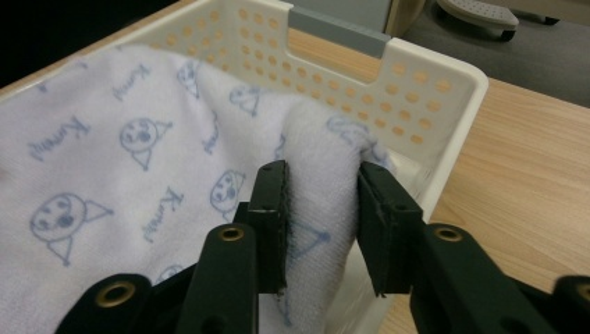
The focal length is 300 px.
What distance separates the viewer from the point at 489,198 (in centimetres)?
21.9

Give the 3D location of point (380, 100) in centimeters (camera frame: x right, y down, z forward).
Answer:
(6.3, -4.8, 22.1)

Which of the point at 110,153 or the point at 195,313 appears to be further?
the point at 110,153

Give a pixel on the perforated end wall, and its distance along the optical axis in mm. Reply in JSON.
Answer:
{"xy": [390, 91], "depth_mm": 212}

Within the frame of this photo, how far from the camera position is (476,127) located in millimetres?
266

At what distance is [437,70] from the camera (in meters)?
0.19

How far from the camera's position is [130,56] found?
0.560ft

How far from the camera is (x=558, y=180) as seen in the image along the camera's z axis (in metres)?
0.23

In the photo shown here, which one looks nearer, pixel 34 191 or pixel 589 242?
pixel 34 191

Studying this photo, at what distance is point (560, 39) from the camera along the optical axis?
144.2 cm

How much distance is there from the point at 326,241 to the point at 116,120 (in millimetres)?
127

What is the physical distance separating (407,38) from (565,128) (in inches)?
52.65

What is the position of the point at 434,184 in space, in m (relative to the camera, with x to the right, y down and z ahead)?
(0.059, 0.007, 0.126)

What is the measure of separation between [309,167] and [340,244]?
25 mm

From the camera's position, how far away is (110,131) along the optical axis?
149 millimetres

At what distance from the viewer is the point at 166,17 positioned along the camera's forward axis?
0.21 m

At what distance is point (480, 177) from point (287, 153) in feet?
0.63

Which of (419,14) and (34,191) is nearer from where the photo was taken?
(34,191)
